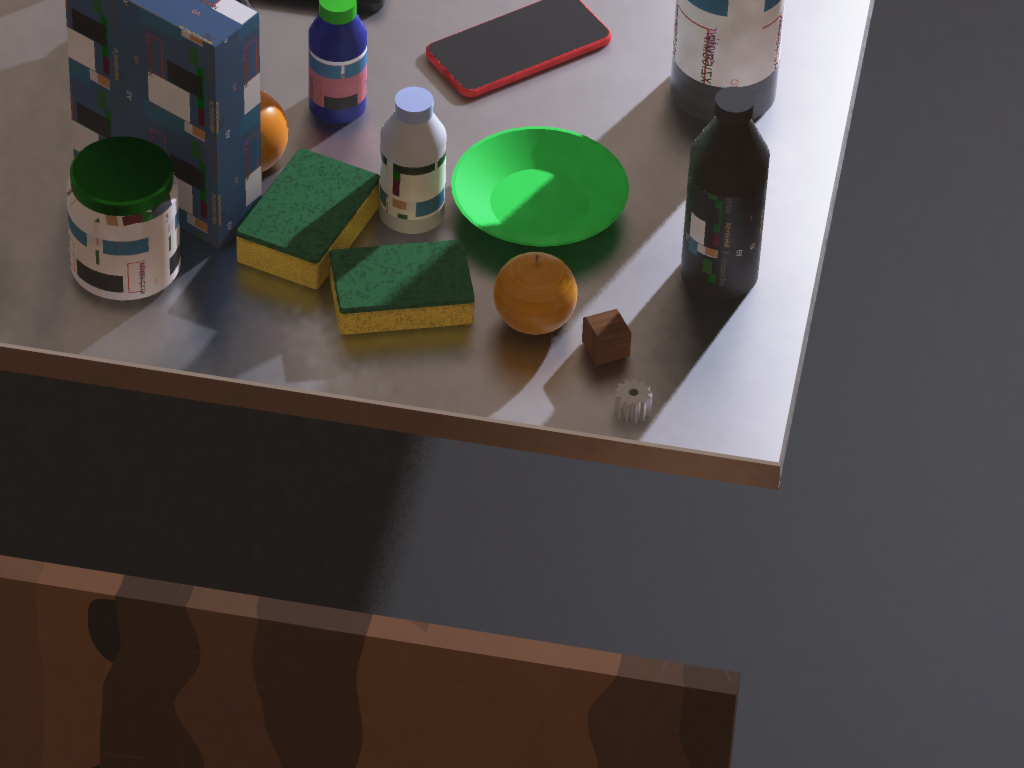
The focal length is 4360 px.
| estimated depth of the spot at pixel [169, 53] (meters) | 3.33 |
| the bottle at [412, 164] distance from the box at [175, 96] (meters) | 0.19 |
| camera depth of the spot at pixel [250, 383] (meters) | 3.34 |
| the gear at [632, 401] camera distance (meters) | 3.31 |
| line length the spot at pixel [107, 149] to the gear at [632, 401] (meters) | 0.45 |
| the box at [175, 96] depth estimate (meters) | 3.36 |
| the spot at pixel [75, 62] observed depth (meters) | 3.42 |
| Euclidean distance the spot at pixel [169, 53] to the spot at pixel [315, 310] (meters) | 0.23 |
